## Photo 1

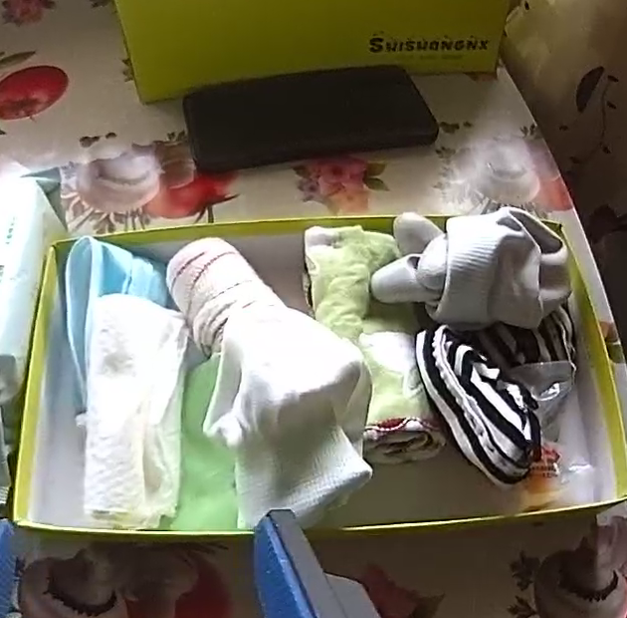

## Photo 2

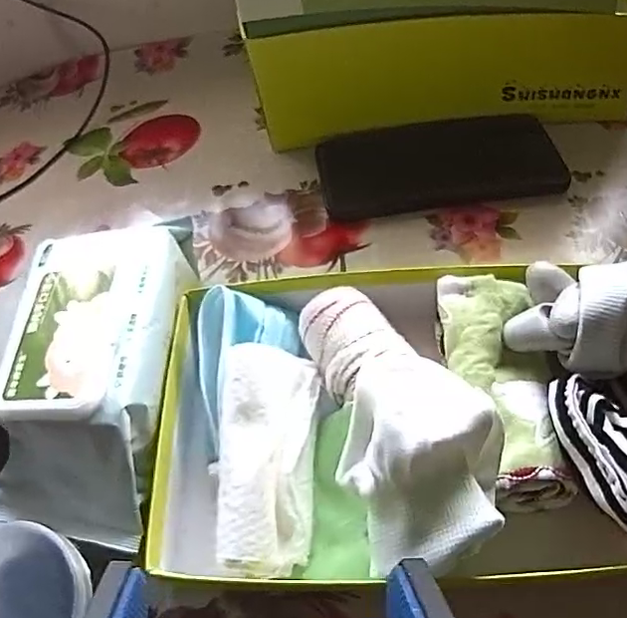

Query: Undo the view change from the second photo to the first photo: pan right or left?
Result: left
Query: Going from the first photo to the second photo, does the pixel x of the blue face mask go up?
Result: yes
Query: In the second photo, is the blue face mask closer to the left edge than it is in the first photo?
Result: no
